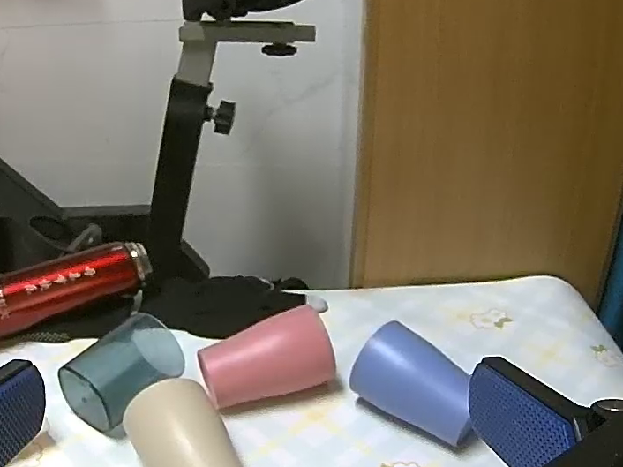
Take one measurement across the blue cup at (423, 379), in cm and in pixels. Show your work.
True span ≈ 6.3 cm
Edge pixels: (396, 418), (442, 352)
Apparent span = √((442 − 396)² + (418 − 352)²) = 80 px
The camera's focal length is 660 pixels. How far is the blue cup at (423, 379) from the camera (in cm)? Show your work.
Distance from the camera = focal length × true span ÷ apparent span = 660 × 6.3 ÷ 80 = 52.0 cm
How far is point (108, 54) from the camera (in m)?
1.21
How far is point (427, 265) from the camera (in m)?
0.71
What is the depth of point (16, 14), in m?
1.18
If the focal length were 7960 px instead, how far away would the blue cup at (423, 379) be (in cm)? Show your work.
Distance from the camera = focal length × true span ÷ apparent span = 7960 × 6.3 ÷ 80 = 626.9 cm
